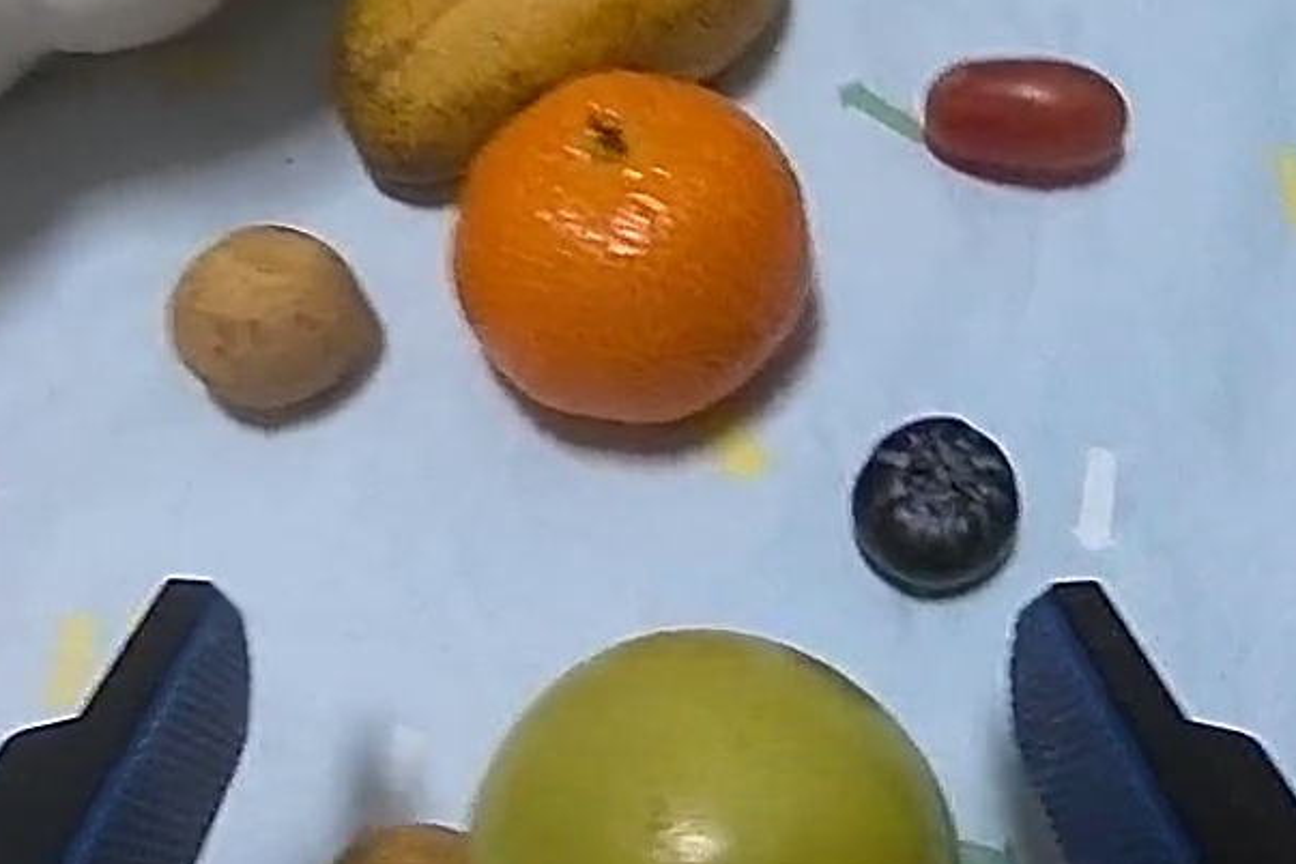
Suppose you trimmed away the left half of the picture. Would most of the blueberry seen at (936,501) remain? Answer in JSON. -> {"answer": "yes"}
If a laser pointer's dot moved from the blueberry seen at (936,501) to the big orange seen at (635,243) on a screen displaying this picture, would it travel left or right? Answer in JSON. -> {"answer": "left"}
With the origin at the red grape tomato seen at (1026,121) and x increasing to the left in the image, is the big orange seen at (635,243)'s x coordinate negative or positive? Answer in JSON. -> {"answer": "positive"}
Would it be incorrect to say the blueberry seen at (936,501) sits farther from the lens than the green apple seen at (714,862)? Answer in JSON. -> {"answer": "no"}
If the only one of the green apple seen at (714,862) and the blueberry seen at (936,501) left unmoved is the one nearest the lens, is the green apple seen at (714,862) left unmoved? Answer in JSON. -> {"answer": "yes"}
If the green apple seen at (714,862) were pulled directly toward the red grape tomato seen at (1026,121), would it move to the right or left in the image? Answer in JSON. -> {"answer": "right"}
